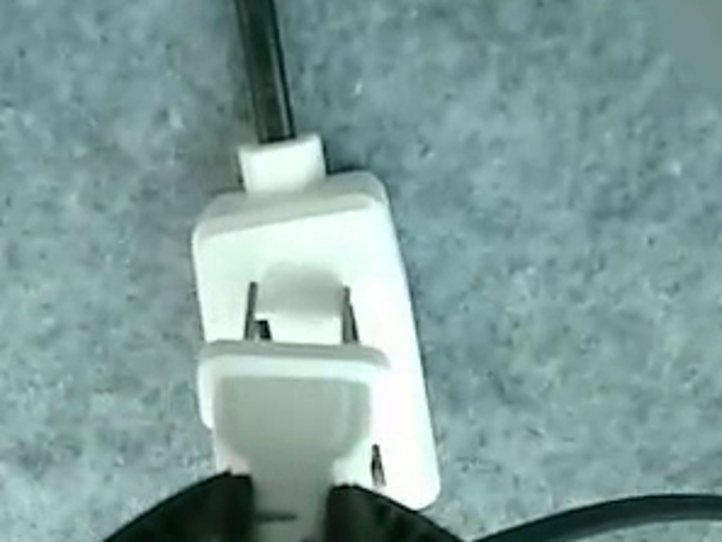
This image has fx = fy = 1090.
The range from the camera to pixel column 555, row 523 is 16.8 centimeters.
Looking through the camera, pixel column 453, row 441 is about 17.8 centimeters away.
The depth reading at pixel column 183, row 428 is 18.1 centimeters.
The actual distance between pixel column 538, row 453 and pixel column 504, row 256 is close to 3.6 centimeters.
